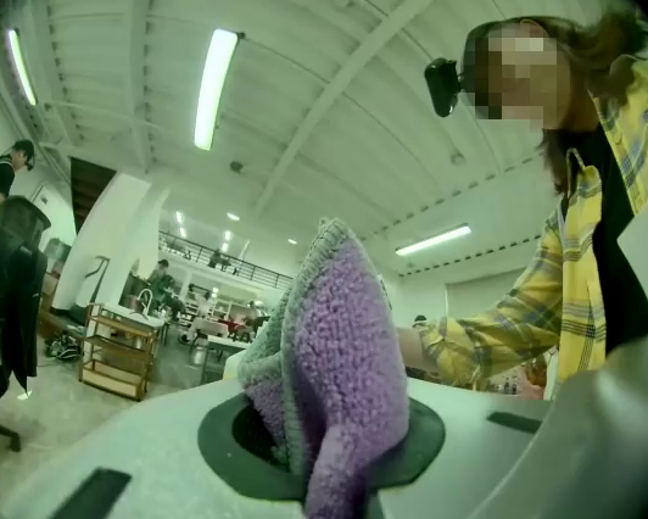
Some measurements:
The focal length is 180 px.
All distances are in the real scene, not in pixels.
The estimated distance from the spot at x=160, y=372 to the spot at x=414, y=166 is 3.98m.
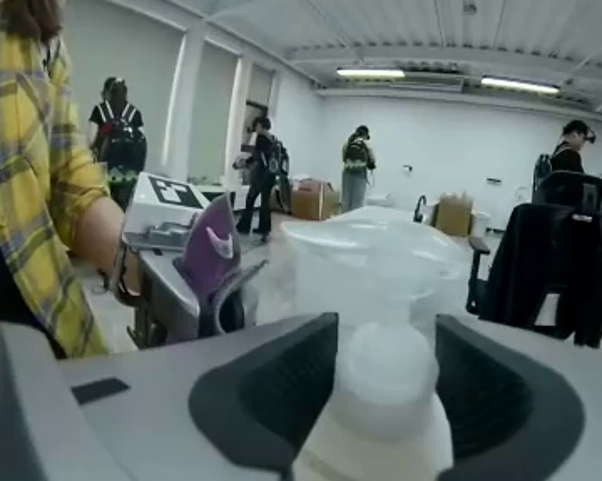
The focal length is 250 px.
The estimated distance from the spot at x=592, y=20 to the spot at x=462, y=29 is 1.58m.
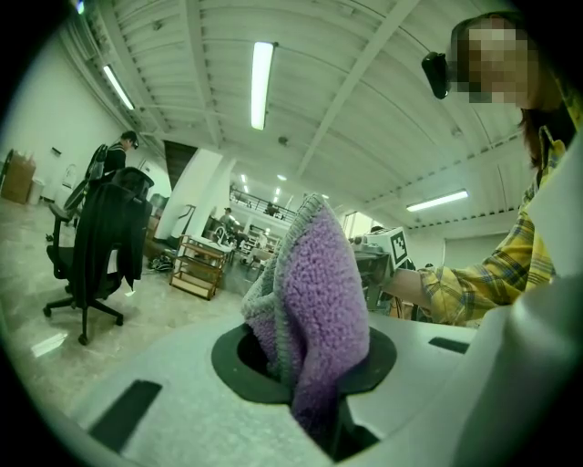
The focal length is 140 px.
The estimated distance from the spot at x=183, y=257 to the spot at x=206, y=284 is 0.57m.
